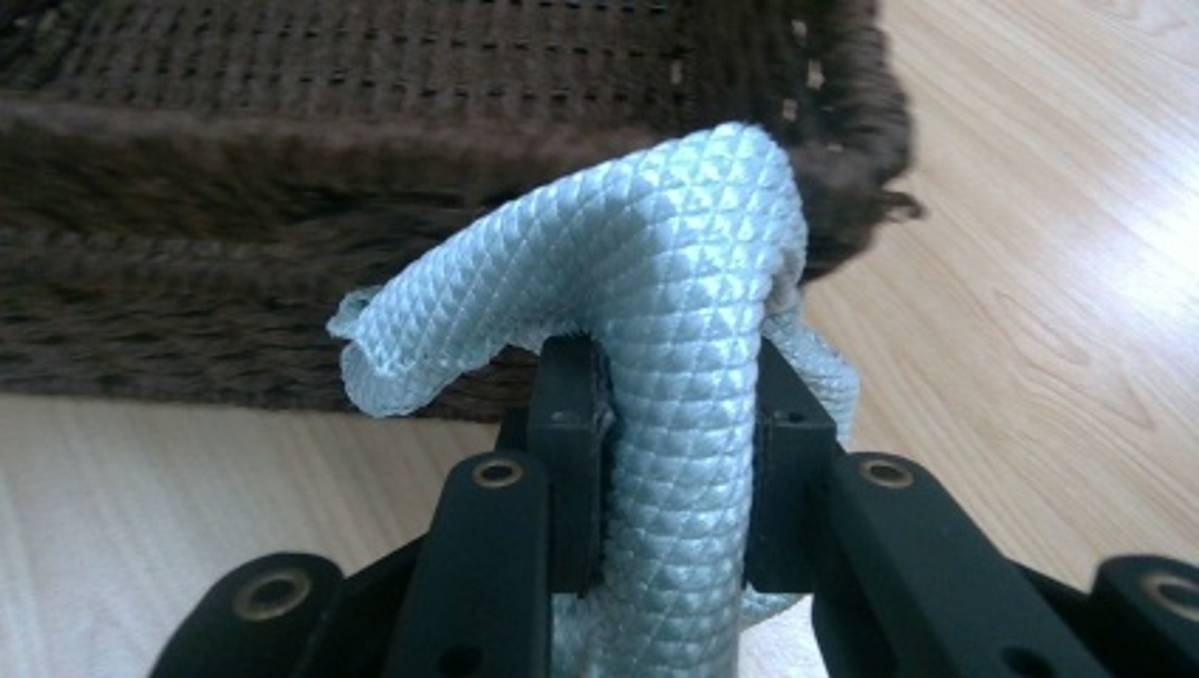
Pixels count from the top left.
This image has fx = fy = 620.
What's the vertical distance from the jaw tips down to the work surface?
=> I'd estimate 3.1 inches.
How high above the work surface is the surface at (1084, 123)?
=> It's 0.0 inches up.
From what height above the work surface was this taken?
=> It's 7.2 inches up.
